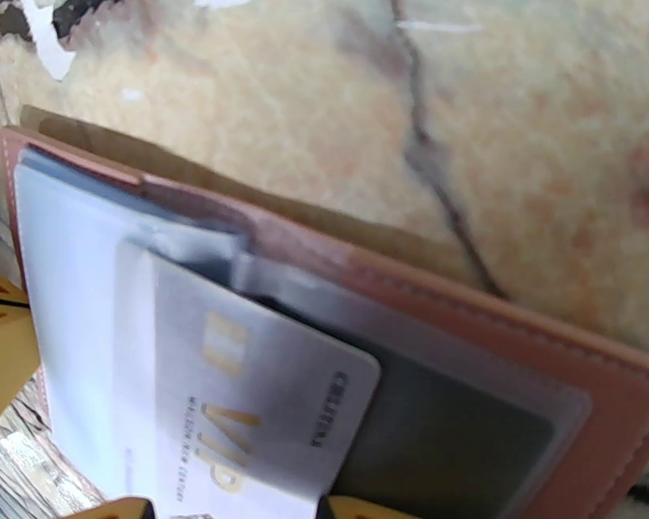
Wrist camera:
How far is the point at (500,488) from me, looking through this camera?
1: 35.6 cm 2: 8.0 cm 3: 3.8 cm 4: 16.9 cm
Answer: 2: 8.0 cm
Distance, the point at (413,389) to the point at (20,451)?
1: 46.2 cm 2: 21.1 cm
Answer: 2: 21.1 cm
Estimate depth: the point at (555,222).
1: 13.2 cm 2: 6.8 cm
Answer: 2: 6.8 cm
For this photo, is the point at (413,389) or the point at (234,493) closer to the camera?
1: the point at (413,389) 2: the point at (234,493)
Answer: 1: the point at (413,389)
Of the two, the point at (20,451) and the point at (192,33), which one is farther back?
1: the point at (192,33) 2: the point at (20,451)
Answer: 2: the point at (20,451)
